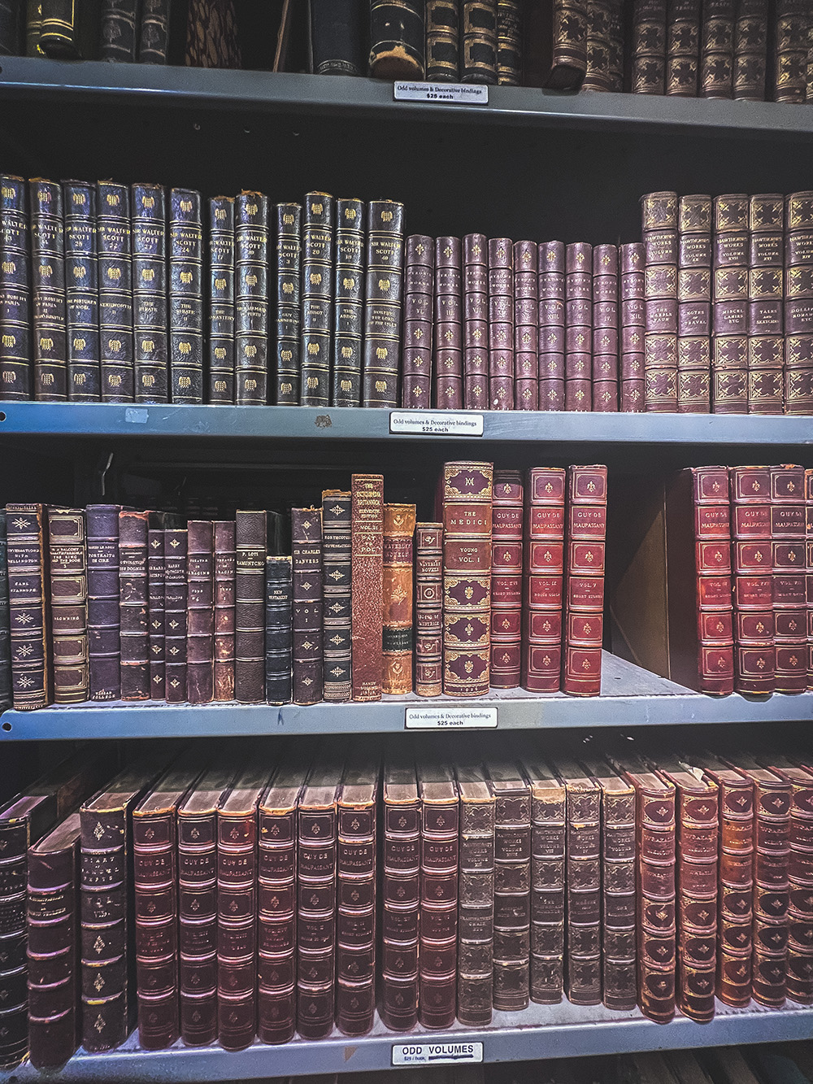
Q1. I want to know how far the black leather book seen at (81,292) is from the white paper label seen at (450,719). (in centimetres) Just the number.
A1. 49.8

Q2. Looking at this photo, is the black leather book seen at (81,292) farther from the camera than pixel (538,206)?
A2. No

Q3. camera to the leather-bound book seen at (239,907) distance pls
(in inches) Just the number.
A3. 21.1

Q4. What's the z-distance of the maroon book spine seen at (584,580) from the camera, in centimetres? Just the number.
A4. 57.5

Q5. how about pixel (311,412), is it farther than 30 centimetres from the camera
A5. Yes

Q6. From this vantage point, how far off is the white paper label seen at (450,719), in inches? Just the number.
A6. 21.6

